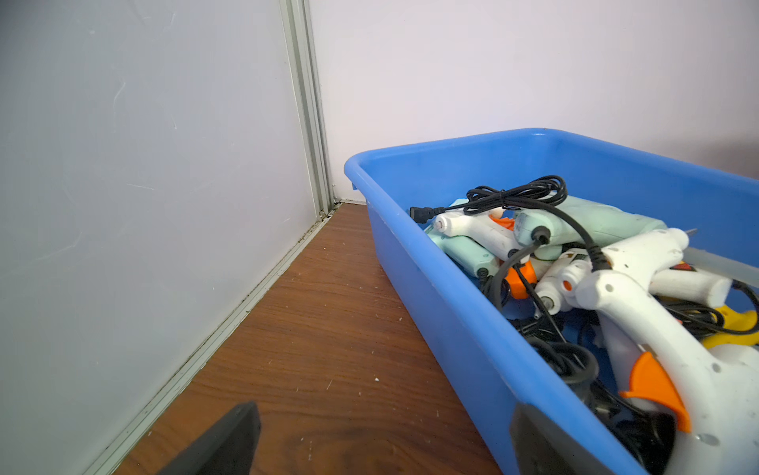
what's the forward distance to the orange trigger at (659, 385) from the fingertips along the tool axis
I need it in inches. 1.7 inches.
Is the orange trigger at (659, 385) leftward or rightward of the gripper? Right.
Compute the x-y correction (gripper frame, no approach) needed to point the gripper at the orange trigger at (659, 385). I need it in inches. 6.4 inches to the right; 1.7 inches down.
